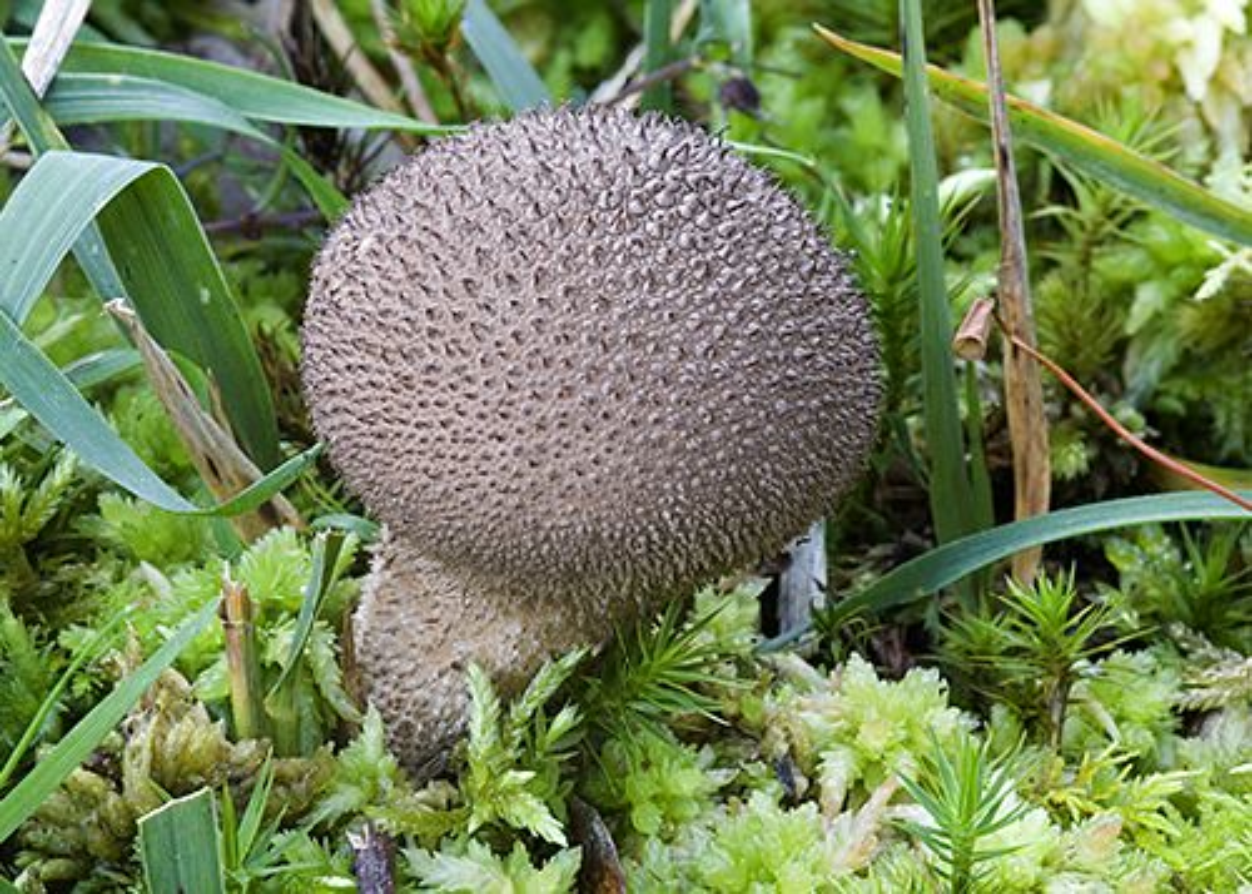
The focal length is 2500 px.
**Question:** Does the width of the puffball mushroom exceed 7 centimeters? True or false?
**Answer:** False.

**Question:** Please tell me the depth of the puffball mushroom as seen from the camera. (Unit: cm) Round it. Just the number.
**Answer:** 15

**Question:** For a 2 centimeters opening, is the small green plant at [519, 752] narrow enough? True or false?
**Answer:** True.

